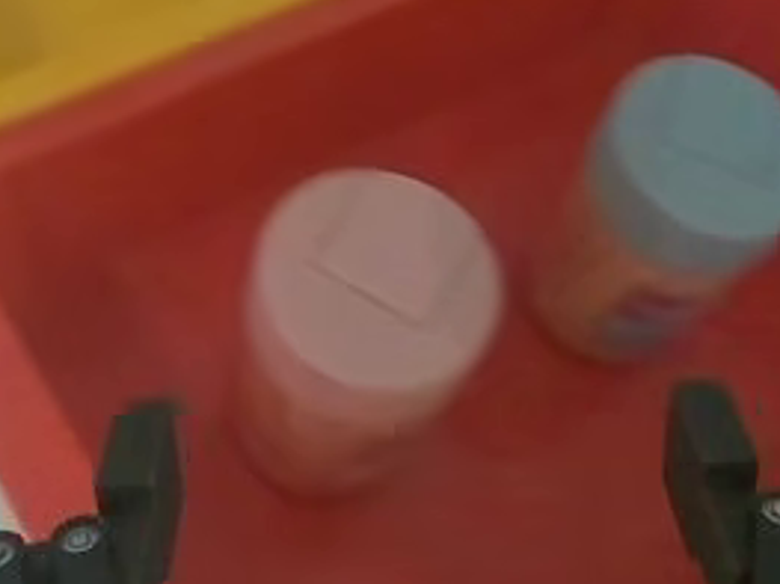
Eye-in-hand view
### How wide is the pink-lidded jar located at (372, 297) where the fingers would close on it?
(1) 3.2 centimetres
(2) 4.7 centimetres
2

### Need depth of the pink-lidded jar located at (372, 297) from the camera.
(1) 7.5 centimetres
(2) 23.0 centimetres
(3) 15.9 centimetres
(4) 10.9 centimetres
2

